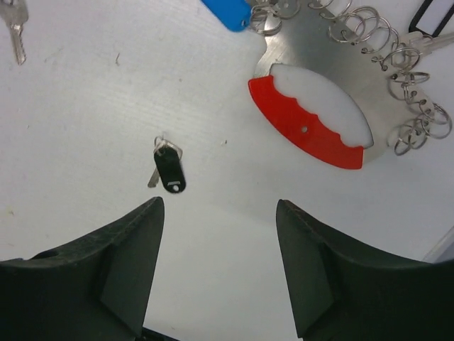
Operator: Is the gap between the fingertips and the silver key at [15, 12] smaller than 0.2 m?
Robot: no
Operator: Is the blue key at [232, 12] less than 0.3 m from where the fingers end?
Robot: yes
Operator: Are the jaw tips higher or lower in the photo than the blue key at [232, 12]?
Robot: lower
